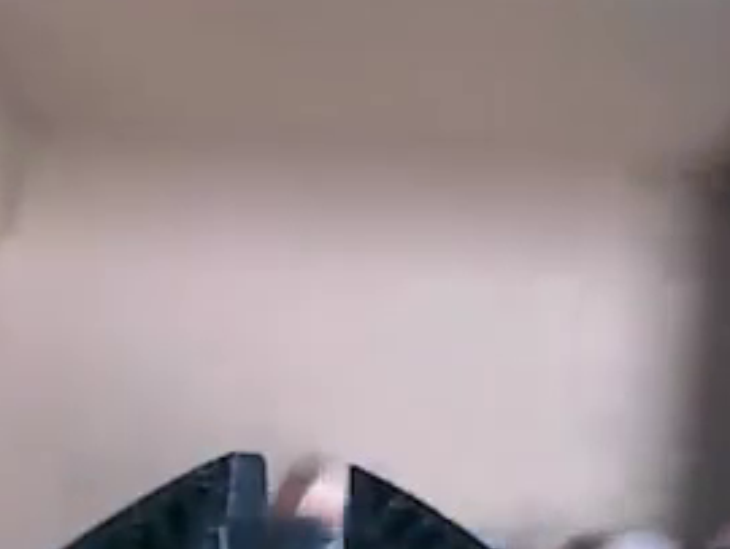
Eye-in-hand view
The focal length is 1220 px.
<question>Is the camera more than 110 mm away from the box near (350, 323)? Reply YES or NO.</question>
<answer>YES</answer>
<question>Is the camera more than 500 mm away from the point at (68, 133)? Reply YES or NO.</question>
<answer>NO</answer>
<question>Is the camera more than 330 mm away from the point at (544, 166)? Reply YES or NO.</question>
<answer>NO</answer>
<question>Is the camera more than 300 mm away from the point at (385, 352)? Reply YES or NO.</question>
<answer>NO</answer>
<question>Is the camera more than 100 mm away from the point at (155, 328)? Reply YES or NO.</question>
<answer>YES</answer>
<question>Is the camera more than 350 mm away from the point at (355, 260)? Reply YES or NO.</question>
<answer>NO</answer>
